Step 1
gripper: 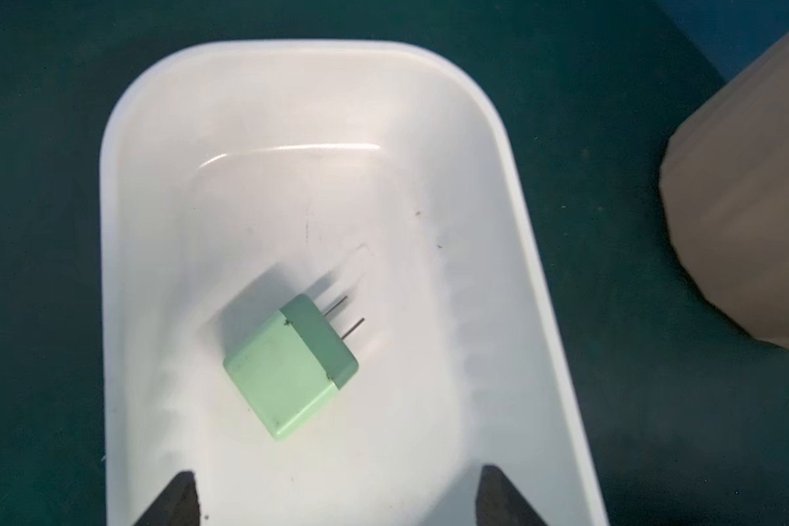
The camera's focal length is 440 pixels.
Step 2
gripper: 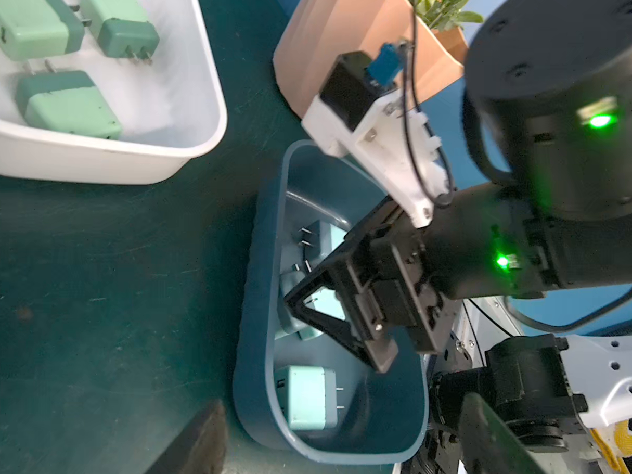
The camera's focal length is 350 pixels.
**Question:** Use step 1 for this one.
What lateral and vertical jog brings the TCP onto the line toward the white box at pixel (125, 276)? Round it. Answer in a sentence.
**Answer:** The lateral and vertical move bringing the gripper in line with the white box at pixel (125, 276) is 0.07 m left and 0.00 m up.

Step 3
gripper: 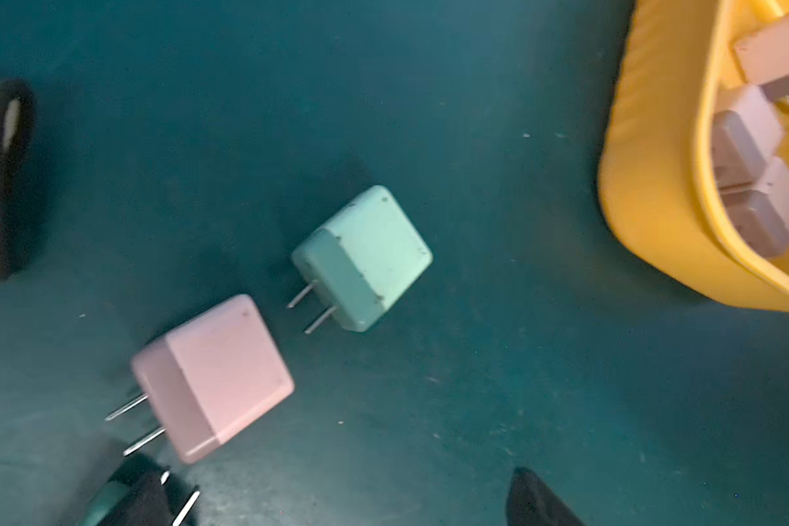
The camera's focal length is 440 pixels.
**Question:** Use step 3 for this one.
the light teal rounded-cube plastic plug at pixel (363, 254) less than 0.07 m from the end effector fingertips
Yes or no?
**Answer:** no

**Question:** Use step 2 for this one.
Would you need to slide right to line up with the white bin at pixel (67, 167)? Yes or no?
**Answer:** no

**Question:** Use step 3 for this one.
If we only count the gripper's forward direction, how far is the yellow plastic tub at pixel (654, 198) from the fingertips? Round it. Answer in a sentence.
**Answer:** The yellow plastic tub at pixel (654, 198) lies ahead of the gripper tips, along the gripper axis, by 0.12 m.

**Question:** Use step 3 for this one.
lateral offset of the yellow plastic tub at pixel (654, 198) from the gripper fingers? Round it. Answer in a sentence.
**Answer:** To be in line with the yellow plastic tub at pixel (654, 198), the fingertips should slide 0.15 m right.

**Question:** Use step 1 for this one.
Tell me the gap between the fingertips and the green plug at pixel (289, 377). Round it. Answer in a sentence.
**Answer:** The separation between the fingertips and the green plug at pixel (289, 377) measures 0.09 m.

